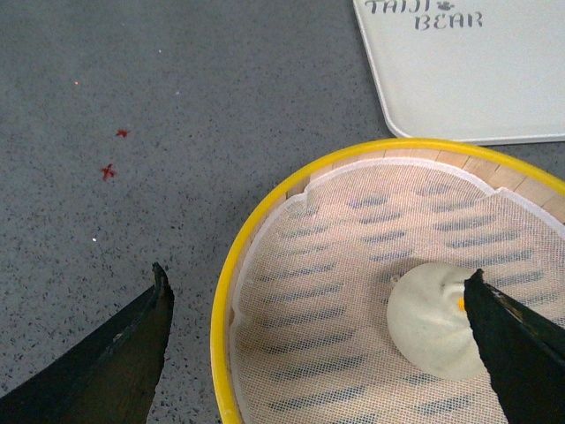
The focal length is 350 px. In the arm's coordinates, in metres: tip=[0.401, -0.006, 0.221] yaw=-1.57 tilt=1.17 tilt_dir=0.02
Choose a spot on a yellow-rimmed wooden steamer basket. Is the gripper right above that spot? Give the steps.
Yellow-rimmed wooden steamer basket: at (303, 349)
Spot straight below the gripper: (304, 376)
Error right in the picture ≈ -0.001 m
Error up in the picture ≈ 0.013 m
Picture right, in the arm's axes = (cos(yaw), sin(yaw)) = (cos(-1.57), sin(-1.57)) = (0.001, -1.000)
Picture up, in the arm's axes = (-sin(yaw), cos(yaw)) = (1.000, 0.001)
Move = error right × picture right + error up × picture up = -0.001 × (0.001, -1.000) + 0.013 × (1.000, 0.001) = (0.013, 0.001) m
Target = tip + move = (0.401, -0.006) + (0.013, 0.001) = (0.414, -0.005) m
Distance to move = √(0.013² + 0.001²) = 0.013 m
Lined up (within 0.02 m)? 0.013 < 0.02, so yes
